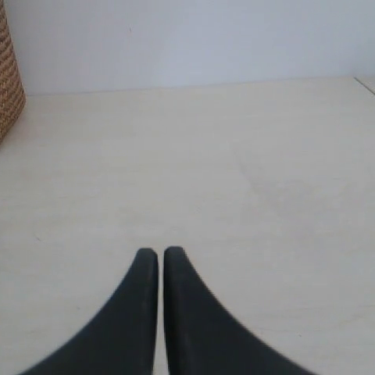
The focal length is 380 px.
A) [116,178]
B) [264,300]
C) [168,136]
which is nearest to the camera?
[264,300]

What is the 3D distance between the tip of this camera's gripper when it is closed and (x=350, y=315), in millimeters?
236

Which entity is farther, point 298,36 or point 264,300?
point 298,36

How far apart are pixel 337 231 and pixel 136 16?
430mm

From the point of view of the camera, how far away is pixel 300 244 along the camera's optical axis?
36.3cm

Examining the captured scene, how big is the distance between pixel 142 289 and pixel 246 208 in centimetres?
32.3

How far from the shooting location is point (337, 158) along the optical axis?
1.575ft

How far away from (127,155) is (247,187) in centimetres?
15.9

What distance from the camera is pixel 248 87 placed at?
65.7 centimetres

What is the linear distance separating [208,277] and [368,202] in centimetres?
19.6

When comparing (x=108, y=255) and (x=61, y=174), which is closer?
(x=108, y=255)

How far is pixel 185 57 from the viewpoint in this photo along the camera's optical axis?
2.084 feet

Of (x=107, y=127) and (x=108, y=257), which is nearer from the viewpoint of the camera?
(x=108, y=257)

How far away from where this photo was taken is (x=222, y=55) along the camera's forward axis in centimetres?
64.1

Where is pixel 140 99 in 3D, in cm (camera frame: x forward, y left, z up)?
(62.8, 7.8, 14.5)

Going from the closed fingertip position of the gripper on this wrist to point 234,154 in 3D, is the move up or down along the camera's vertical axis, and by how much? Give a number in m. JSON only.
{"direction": "up", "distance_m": 0.069}

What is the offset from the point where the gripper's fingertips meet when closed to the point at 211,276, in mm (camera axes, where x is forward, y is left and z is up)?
(212, -28, -48)

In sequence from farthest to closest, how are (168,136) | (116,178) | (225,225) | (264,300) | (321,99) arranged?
(321,99)
(168,136)
(116,178)
(225,225)
(264,300)

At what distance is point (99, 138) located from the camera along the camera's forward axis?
0.524 meters

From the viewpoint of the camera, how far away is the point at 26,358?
0.895ft

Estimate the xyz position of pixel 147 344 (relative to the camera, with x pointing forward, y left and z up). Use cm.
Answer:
(6.9, 0.7, -2.8)

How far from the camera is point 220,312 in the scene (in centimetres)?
8.2

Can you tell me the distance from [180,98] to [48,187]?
282mm

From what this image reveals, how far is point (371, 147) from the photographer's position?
50.0cm

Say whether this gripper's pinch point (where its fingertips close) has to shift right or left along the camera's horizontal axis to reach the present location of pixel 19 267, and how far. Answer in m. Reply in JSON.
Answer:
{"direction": "left", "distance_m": 0.141}

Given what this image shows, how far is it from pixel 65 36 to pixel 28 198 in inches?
12.07

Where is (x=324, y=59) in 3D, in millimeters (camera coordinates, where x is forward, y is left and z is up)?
(665, -231, 218)
